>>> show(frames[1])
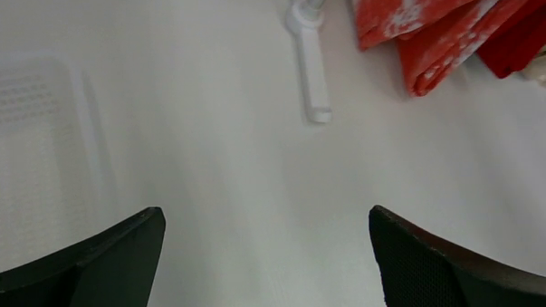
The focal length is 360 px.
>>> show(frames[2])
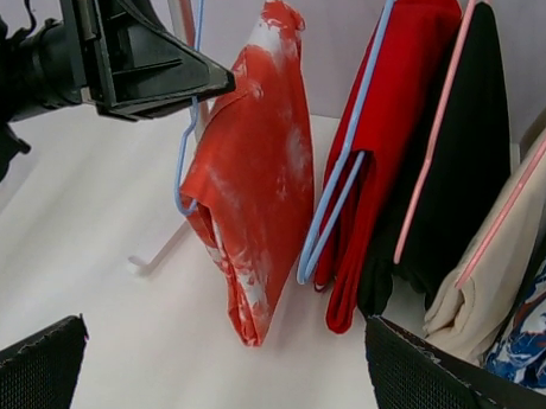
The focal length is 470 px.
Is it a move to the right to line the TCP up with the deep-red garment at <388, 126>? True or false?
true
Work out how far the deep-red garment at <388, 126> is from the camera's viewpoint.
33.2 centimetres
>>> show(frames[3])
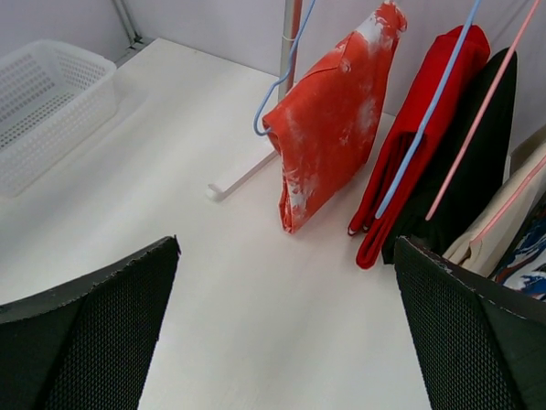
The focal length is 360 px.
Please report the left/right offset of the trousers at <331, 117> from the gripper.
5.5 centimetres to the right
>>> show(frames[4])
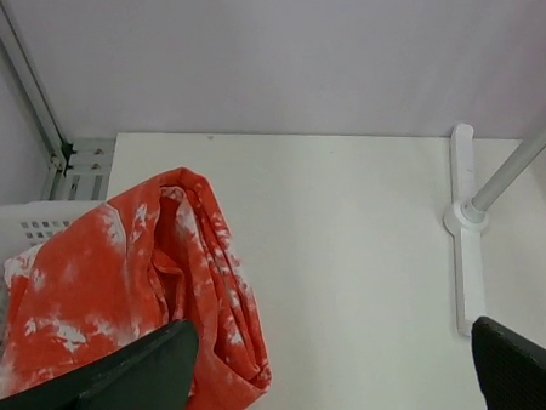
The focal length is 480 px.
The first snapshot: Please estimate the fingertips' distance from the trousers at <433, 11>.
40.4 centimetres
